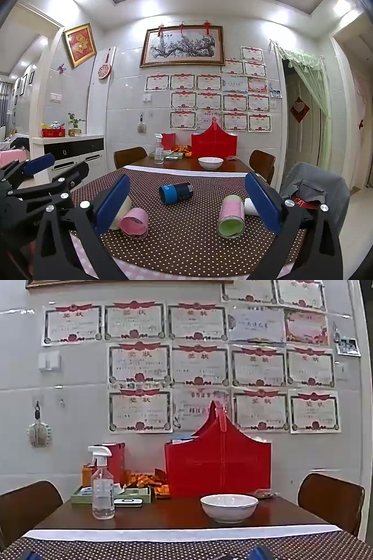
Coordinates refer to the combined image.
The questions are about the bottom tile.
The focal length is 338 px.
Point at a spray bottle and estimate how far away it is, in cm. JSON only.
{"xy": [103, 484], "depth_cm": 101.0}
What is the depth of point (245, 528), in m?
0.856
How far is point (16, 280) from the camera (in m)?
1.407
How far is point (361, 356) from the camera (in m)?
1.413
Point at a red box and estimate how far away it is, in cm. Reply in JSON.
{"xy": [217, 462], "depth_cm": 128.2}
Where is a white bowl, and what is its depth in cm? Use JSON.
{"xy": [229, 507], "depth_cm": 90.4}
